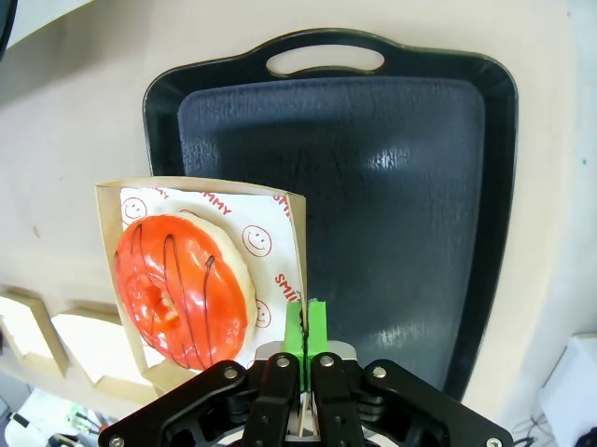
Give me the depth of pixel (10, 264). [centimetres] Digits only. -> 36.7
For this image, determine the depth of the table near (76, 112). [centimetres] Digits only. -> 27.1
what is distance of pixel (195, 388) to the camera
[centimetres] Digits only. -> 8.8
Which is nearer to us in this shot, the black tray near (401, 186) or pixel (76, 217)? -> black tray near (401, 186)
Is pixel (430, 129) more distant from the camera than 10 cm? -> yep
